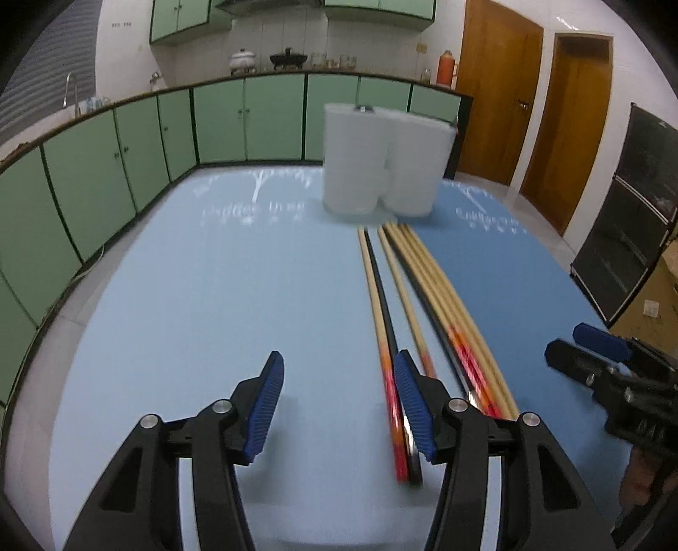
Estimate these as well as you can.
[INFO] lens-to-spot at pixel <475, 165> distance (inches): 86.1
[INFO] lens-to-spot at pixel <359, 315> distance (inches): 7.6
[INFO] lens-to-spot at pixel <440, 482> distance (inches): 4.2
[INFO] lens-to-spot at pixel <190, 364> distance (inches): 5.9
[INFO] lens-to-spot at pixel <338, 426> distance (inches): 5.2
[INFO] lens-to-spot at pixel <278, 69> distance (inches): 57.8
